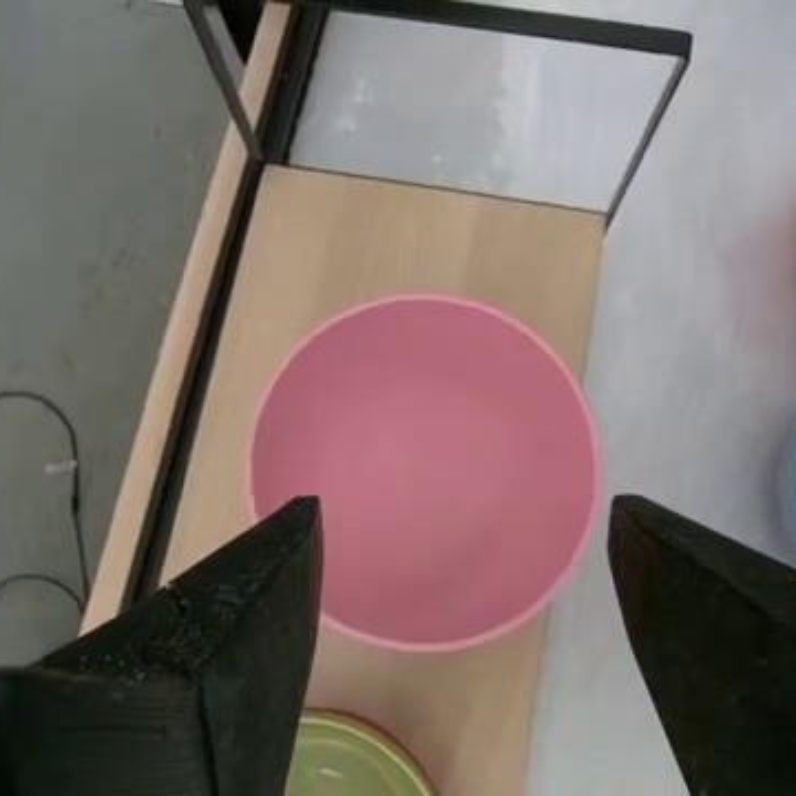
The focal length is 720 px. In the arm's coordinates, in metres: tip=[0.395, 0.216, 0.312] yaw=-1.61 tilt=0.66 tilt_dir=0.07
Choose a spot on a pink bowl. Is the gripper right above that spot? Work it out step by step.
Pink bowl: pixel (423, 467)
Spot straight below the gripper: (470, 597)
Error right in the picture: about -0.022 m
Error up in the picture: about 0.066 m
Picture right, in the arm's axes = (cos(yaw), sin(yaw)) = (cos(-1.61), sin(-1.61)) = (-0.039, -0.999)
Picture up, in the arm's axes = (-sin(yaw), cos(yaw)) = (0.999, -0.039)
Move = error right * picture right + error up * picture up = -0.022 * (-0.039, -0.999) + 0.066 * (0.999, -0.039) = (0.067, 0.019) m
Target = tip + move = (0.395, 0.216) + (0.067, 0.019) = (0.462, 0.235) m
Length of the move = sqrt(0.067^2 + 0.019^2) = 0.070 m
Lined up (within 0.02 m)? 0.070 >= 0.02, so no
